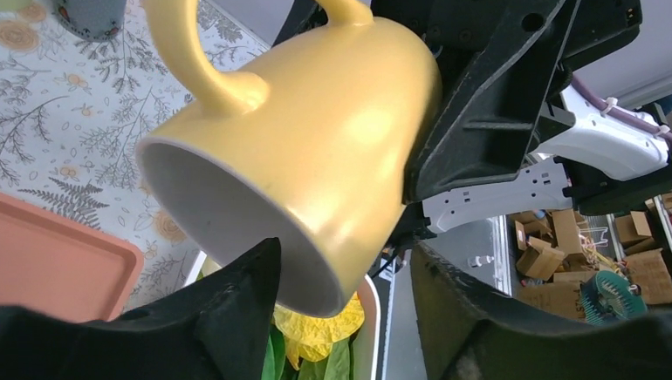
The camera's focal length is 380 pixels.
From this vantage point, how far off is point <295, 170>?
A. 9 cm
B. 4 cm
A. 9 cm

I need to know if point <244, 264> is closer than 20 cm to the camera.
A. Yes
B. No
A. Yes

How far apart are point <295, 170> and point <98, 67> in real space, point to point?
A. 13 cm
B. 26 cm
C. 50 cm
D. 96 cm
C. 50 cm

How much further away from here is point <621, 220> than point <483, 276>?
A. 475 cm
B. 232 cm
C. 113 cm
B. 232 cm

